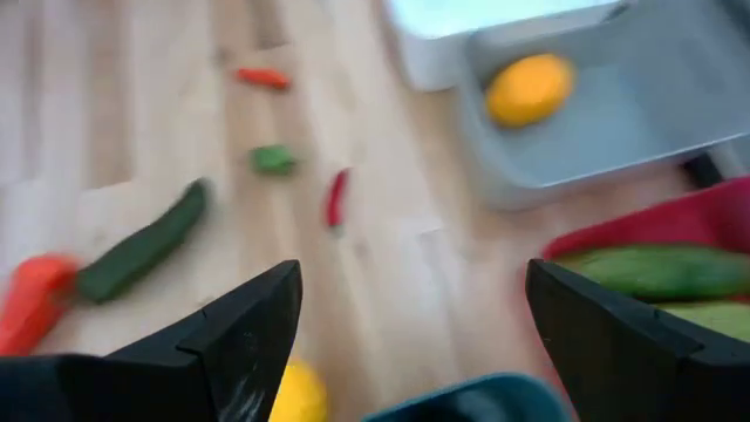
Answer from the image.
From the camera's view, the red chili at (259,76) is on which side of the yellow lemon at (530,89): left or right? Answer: left
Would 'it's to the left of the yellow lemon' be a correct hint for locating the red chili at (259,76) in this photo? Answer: yes
